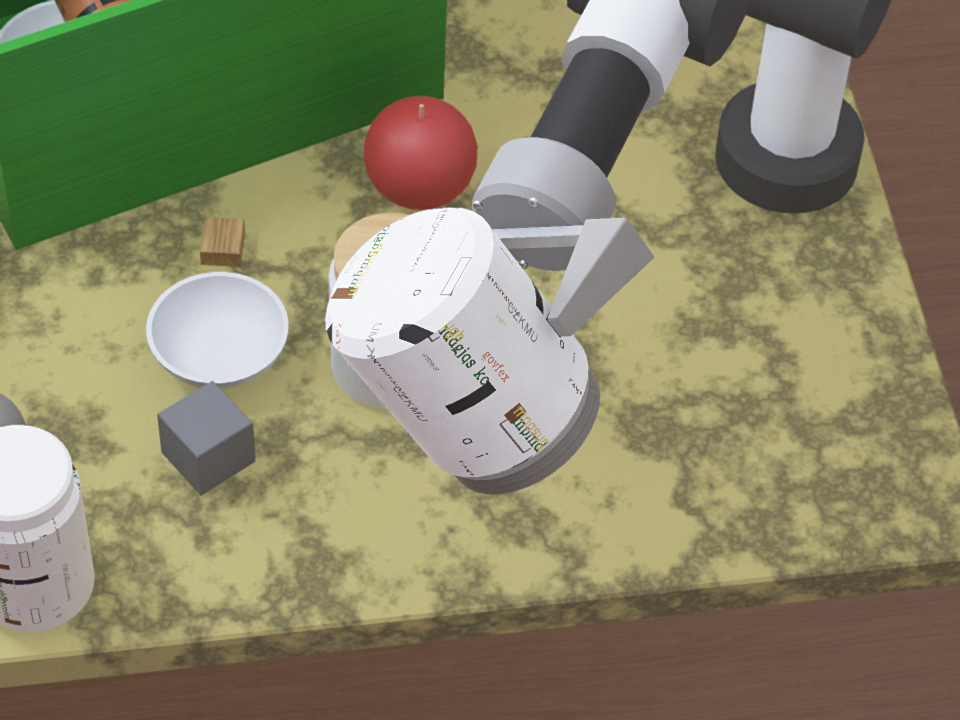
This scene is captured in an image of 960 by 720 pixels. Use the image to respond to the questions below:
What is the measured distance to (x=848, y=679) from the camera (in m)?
2.200

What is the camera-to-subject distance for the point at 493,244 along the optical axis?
1137 mm

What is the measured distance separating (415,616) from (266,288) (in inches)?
9.29

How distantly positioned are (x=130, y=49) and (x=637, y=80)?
0.404m

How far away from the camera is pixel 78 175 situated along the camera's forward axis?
1.592 meters

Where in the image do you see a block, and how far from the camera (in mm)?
[222, 242], 1606 mm

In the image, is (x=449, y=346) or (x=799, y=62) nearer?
(x=449, y=346)

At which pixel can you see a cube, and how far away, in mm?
[206,437], 1483 mm

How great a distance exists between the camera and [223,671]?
2186mm

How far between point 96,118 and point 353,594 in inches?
13.19

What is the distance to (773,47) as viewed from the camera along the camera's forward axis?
1.578 meters

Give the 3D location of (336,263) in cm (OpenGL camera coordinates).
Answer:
(-8.2, 5.5, -148.1)

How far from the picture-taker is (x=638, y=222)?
164.6cm

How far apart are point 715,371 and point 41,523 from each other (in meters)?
0.436

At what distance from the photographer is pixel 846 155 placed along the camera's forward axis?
1640 mm

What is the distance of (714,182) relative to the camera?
5.475 ft

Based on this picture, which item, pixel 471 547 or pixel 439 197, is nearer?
pixel 471 547

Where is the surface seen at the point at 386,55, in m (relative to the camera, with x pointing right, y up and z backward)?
(-0.060, 0.194, -1.646)

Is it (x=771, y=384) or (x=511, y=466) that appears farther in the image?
(x=771, y=384)
